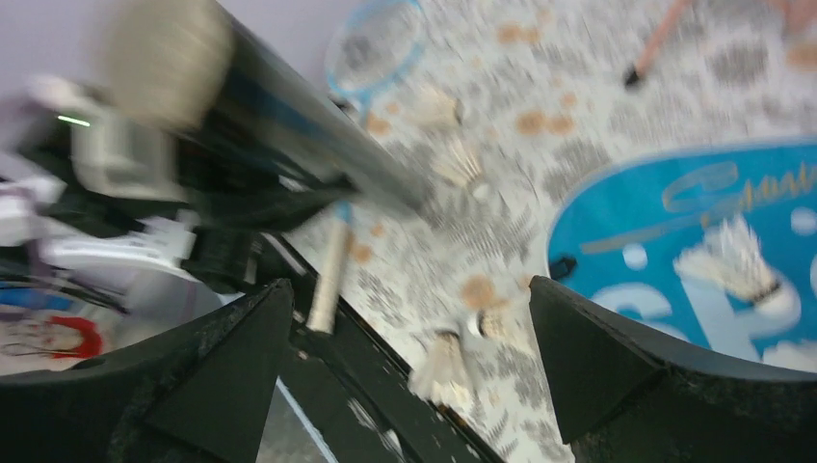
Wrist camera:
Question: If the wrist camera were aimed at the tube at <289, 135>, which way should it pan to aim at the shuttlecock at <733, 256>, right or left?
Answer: right

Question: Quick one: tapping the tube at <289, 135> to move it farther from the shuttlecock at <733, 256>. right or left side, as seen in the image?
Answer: right

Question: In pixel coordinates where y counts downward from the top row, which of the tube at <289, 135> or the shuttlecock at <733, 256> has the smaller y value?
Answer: the tube

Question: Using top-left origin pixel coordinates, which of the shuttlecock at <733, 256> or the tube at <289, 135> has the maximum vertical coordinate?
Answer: the shuttlecock

